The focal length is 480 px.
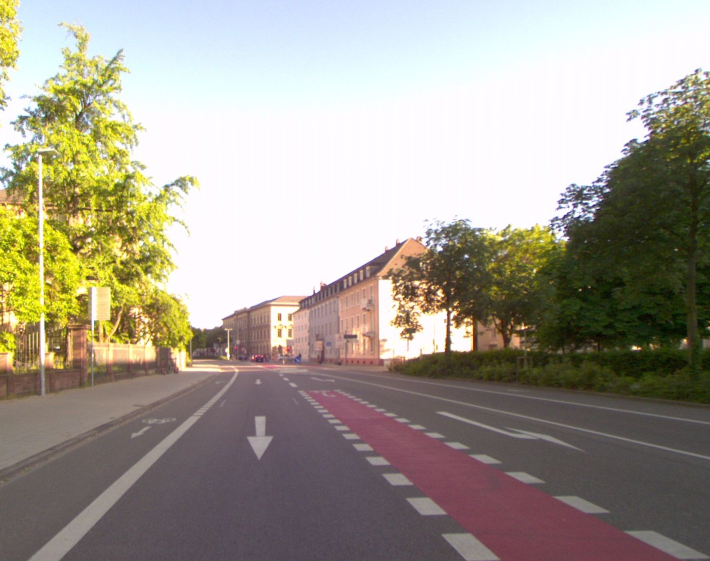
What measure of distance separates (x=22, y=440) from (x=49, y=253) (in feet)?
35.5

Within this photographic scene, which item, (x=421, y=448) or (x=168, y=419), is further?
(x=168, y=419)

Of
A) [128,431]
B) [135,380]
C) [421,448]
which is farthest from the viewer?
[135,380]

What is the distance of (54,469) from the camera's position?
6.15m

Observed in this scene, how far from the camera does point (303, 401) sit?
51.8 ft

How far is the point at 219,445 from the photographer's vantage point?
8096 mm

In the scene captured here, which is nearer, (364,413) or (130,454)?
(130,454)

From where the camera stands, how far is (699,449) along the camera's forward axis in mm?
8703

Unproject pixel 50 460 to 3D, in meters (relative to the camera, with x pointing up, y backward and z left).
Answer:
(-2.75, -6.53, 4.74)

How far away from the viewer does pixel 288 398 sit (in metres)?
16.8

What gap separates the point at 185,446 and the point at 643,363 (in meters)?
23.9

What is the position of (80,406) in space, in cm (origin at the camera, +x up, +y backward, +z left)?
(-368, -1289, 821)

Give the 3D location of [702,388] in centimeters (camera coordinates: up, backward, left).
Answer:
(-327, -1571, -981)

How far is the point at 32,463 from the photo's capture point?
6316 mm

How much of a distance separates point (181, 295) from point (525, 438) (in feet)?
107

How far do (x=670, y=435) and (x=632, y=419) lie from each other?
254 cm

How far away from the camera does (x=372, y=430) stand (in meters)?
10.1

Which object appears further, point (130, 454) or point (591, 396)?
point (591, 396)

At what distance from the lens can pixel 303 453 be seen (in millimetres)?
7548

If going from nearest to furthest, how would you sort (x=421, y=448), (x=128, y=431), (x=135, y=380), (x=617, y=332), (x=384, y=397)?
(x=421, y=448)
(x=128, y=431)
(x=384, y=397)
(x=135, y=380)
(x=617, y=332)

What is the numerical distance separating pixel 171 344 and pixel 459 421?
111 ft

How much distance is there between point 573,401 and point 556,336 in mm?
15631

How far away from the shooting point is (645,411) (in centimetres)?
1453
